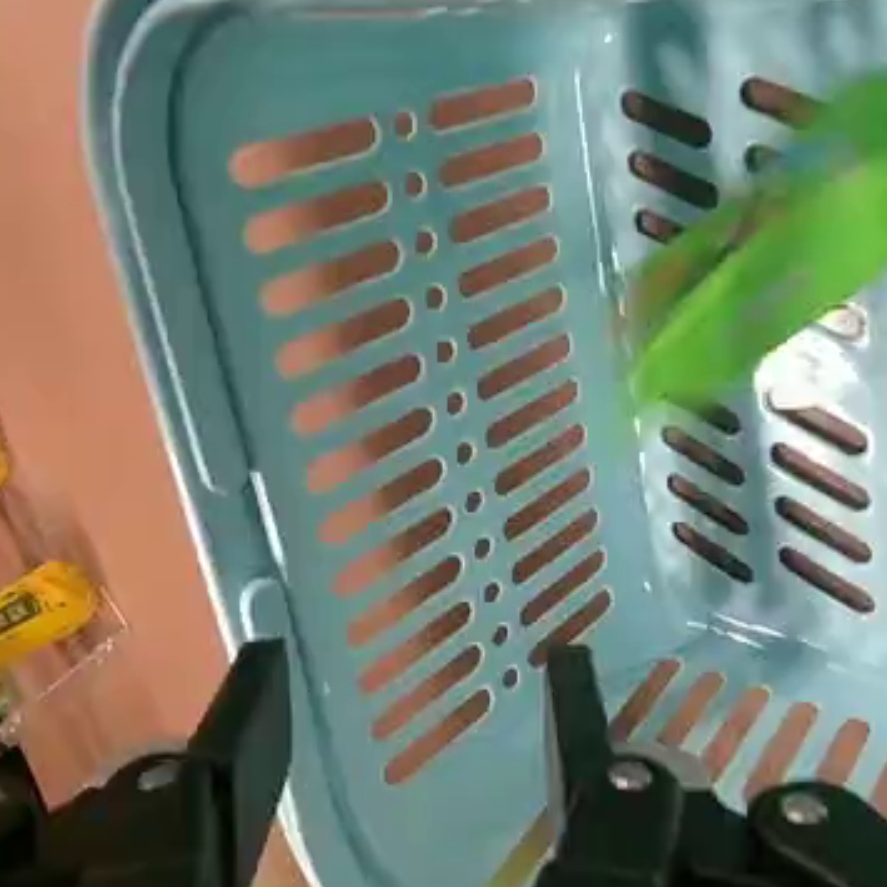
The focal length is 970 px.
Quick one: is the gripper right or left of the green snack at (858,191) in the frame? Left
Is advancing the gripper 300 millimetres too little to take its fingertips up to the green snack at (858,191)? Answer yes or no. No
Which way must the blue basket at (413,91) move to reach the green snack at (858,191), left or right? Right
